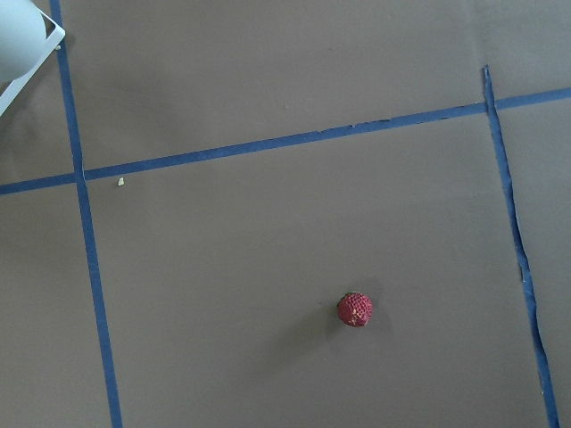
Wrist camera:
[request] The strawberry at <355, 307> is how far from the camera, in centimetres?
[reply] 36.1 cm
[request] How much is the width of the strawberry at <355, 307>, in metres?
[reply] 0.030 m
